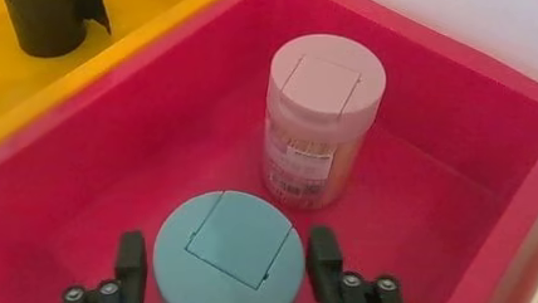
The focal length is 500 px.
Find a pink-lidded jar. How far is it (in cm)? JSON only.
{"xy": [321, 118], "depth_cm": 20.2}
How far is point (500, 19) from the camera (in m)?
0.24
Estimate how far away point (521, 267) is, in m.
0.23
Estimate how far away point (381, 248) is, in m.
0.24
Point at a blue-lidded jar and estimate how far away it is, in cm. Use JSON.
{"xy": [225, 263], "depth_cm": 15.6}
